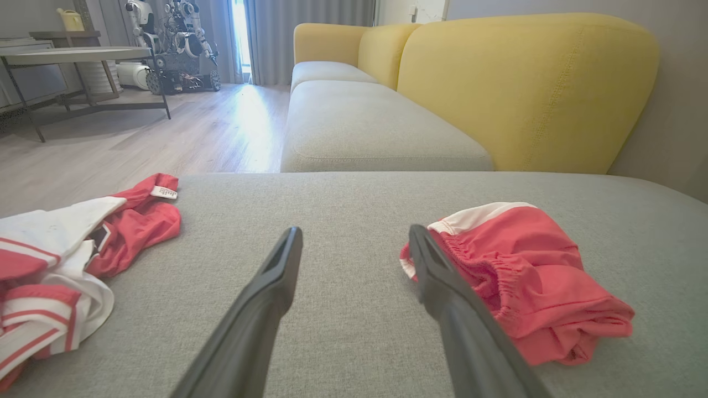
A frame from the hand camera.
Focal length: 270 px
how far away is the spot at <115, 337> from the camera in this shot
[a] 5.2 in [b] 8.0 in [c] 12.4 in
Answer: b
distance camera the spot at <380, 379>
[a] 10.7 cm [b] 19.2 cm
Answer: b
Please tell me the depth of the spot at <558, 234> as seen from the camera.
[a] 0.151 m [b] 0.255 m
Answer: b
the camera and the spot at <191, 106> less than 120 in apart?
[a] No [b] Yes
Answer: b
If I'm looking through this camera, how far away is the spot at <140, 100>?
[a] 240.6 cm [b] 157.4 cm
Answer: a
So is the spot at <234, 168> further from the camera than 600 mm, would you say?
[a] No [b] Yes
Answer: b
